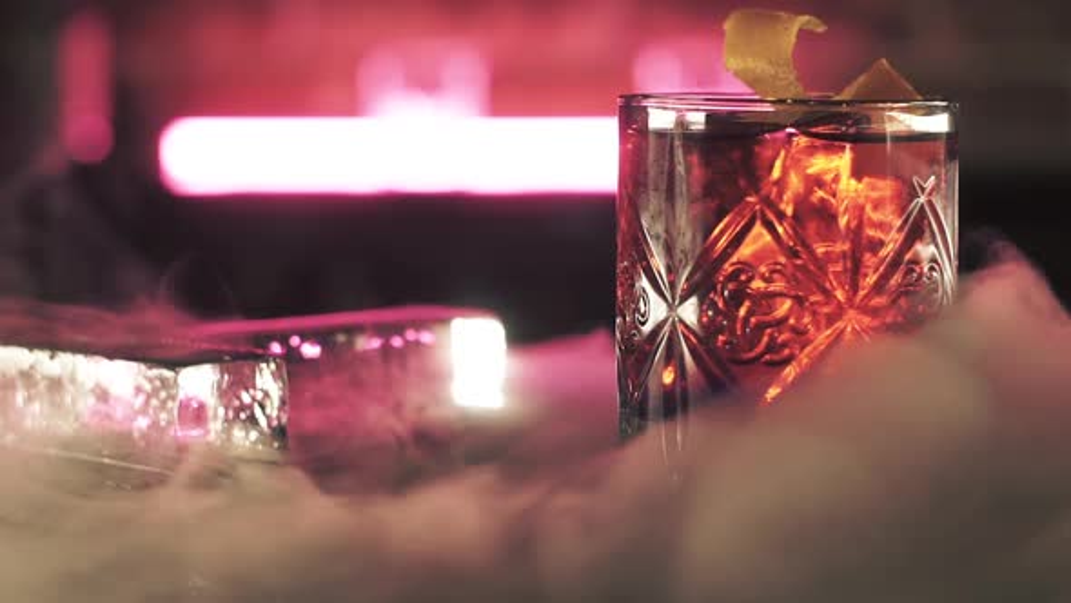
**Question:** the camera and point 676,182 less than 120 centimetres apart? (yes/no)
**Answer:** Yes

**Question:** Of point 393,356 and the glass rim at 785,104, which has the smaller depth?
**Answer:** glass rim at 785,104

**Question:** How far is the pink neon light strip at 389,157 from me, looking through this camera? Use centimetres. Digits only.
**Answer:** 225.2

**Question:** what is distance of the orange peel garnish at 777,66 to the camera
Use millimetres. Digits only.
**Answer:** 555

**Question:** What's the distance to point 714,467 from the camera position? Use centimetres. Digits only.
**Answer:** 47.5

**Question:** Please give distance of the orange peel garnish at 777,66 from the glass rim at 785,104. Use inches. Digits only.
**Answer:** 1.7

